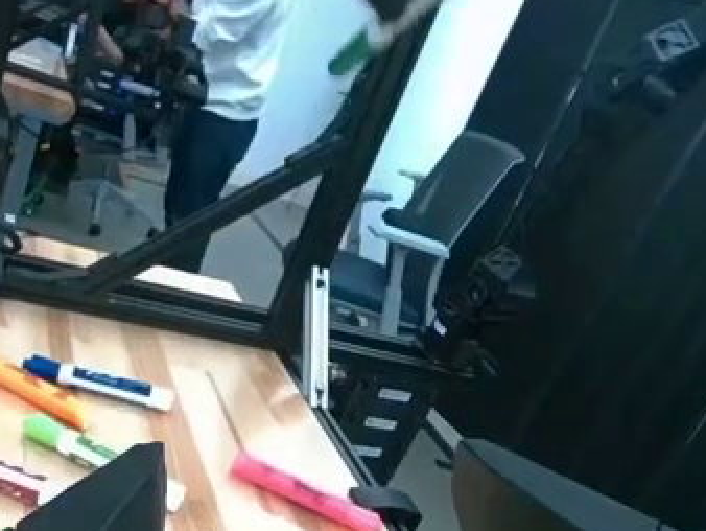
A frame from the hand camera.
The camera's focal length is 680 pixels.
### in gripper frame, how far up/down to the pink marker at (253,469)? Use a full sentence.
In the gripper's own frame, the vertical correction needed to align with the pink marker at (253,469) is 7.9 inches down.

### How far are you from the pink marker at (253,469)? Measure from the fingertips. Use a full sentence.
The Euclidean distance from the gripper fingertips to the pink marker at (253,469) is 16.2 inches.

